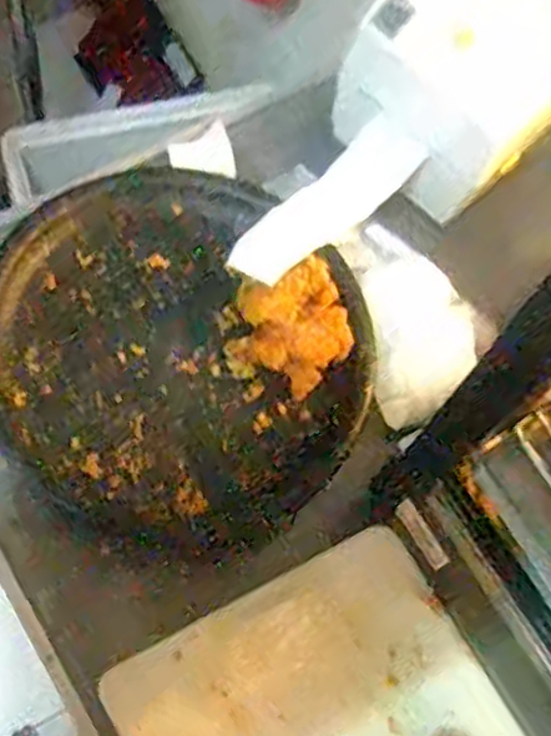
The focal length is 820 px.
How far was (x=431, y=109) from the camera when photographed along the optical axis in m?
0.815

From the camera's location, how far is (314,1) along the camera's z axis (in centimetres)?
133.6

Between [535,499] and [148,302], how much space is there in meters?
0.372

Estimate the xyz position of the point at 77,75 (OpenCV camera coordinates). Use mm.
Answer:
(-402, -570, 1752)

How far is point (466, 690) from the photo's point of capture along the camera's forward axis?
0.695 meters

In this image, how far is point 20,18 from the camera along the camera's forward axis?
1312 mm

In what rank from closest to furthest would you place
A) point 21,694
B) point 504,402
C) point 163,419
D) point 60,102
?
point 504,402 → point 163,419 → point 21,694 → point 60,102

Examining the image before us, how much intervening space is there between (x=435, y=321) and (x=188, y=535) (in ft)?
1.063

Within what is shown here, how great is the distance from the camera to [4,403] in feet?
2.302

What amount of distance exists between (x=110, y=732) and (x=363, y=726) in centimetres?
20.9

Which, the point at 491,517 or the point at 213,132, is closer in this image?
the point at 491,517

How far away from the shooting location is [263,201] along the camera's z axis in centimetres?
83.0

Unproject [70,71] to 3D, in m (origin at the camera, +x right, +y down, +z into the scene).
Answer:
(-0.414, -0.573, 1.738)

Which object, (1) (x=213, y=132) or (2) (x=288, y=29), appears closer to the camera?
(1) (x=213, y=132)

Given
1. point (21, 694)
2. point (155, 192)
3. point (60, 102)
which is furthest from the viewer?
point (60, 102)

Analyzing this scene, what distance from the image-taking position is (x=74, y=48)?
1.720 meters

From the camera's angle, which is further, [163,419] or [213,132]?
[213,132]

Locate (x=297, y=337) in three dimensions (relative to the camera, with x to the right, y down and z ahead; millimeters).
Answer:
(17, -23, 754)

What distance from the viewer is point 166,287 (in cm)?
77.6

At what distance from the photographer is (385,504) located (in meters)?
0.702

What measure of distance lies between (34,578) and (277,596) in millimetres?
206

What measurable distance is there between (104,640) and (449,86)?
571mm

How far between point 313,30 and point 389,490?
88.8cm
